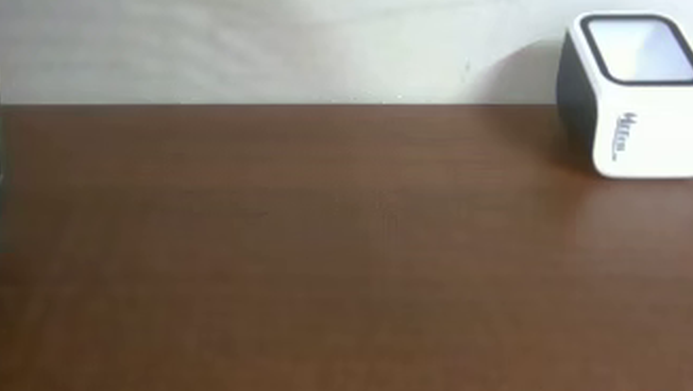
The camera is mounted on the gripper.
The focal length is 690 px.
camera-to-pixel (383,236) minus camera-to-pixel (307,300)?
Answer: 60 mm
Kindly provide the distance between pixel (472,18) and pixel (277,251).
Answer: 296 mm
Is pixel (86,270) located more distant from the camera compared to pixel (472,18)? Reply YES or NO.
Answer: NO
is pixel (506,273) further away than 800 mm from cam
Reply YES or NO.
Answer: NO
